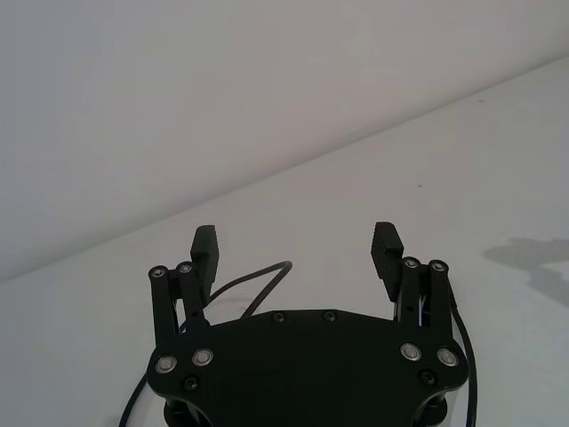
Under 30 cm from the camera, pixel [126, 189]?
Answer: No
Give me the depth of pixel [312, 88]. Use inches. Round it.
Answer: It's 21 in away.
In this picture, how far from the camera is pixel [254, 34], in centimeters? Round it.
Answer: 46 cm, roughly.
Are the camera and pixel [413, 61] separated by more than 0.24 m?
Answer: Yes
